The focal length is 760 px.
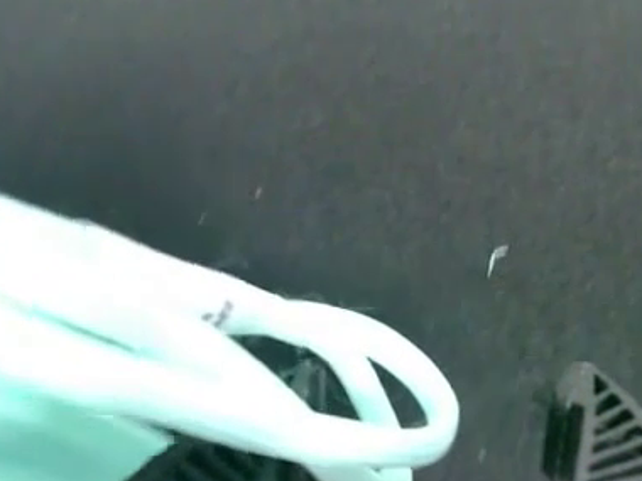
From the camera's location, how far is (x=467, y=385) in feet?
0.68

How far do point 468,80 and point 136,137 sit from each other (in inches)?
4.47

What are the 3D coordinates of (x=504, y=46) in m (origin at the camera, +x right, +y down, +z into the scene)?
(0.063, -0.067, 0.262)

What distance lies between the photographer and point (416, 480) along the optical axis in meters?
0.20

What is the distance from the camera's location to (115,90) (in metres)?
0.27

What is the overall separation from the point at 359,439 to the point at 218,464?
0.02m

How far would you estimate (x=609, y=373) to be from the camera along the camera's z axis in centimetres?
20.3

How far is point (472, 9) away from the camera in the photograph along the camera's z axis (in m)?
0.27

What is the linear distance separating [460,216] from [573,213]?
34 mm

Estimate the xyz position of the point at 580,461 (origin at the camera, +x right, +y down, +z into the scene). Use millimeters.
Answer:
(36, 31, 103)

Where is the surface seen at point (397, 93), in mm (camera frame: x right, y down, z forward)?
(26, -49, 258)

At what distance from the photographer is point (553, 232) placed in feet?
0.74

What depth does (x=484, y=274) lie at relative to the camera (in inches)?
8.75

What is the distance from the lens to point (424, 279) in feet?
0.73

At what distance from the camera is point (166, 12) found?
0.947 ft

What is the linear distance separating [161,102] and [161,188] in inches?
1.38

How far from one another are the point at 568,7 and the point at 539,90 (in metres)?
0.04

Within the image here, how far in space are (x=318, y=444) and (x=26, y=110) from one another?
0.21m
